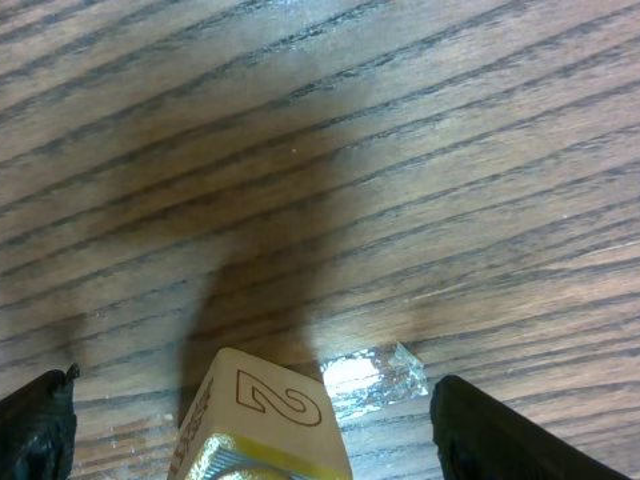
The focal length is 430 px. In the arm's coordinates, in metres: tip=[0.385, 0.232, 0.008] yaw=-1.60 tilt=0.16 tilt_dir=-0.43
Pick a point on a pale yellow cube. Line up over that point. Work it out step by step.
Pale yellow cube: at (260, 428)
Where the gripper would land: (263, 396)
Error right in the picture ≈ -0.001 m
Error up in the picture ≈ 0.001 m
Picture right, in the arm's axes = (cos(yaw), sin(yaw)) = (cos(-1.60), sin(-1.60)) = (-0.029, -1.000)
Picture up, in the arm's axes = (-sin(yaw), cos(yaw)) = (1.000, -0.029)
Move = error right × picture right + error up × picture up = -0.001 × (-0.029, -1.000) + 0.001 × (1.000, -0.029) = (0.001, 0.001) m
New position = tip + move = (0.385, 0.232) + (0.001, 0.001) = (0.386, 0.233) m
Distance to move = √(0.001² + 0.001²) = 0.001 m
Lined up already (within 0.02 m)? 0.001 < 0.02, so yes
